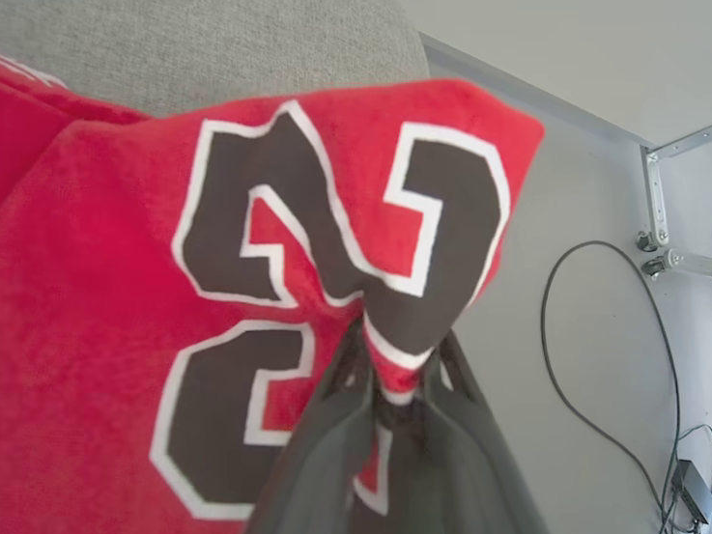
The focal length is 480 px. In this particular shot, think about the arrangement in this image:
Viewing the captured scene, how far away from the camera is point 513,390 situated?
63.2 centimetres

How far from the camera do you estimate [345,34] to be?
0.928 feet

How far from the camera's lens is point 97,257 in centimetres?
14.4

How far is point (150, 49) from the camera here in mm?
215

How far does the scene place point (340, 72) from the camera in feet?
0.898

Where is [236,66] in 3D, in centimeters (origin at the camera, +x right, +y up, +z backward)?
(-5.9, 10.0, -23.7)

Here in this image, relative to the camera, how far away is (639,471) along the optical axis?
0.634 m

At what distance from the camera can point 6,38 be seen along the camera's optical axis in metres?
0.186

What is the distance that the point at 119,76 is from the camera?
0.672ft

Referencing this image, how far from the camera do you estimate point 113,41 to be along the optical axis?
207 mm
